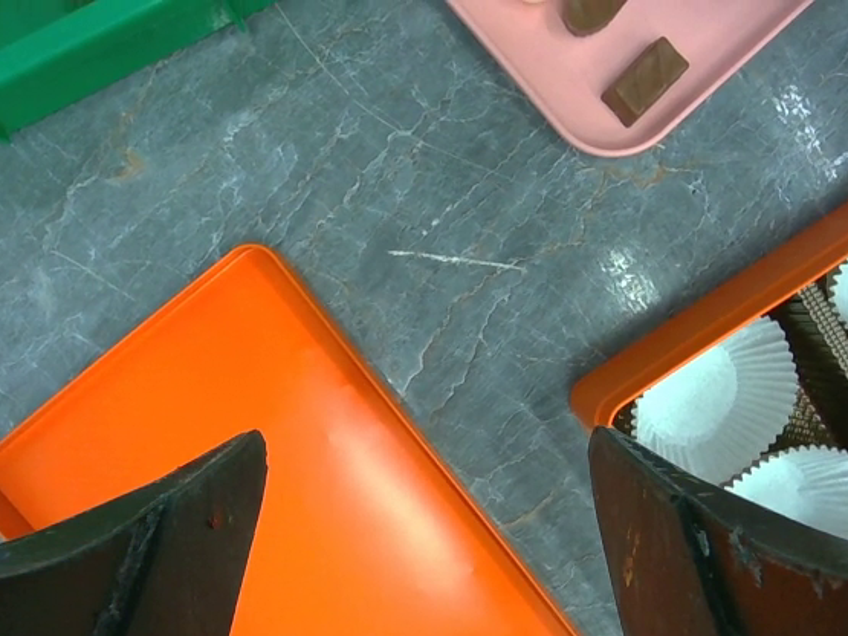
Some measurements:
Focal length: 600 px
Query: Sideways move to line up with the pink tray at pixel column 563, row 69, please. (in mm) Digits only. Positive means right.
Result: 64
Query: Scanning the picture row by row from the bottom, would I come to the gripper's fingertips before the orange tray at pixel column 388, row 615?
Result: no
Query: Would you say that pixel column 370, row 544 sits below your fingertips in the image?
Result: yes
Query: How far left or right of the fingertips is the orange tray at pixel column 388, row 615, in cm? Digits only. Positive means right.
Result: -2.2
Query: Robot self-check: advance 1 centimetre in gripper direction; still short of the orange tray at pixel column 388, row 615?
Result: yes
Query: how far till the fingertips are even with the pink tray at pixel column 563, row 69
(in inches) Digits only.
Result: 8.2
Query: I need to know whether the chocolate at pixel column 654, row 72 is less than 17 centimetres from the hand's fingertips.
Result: no
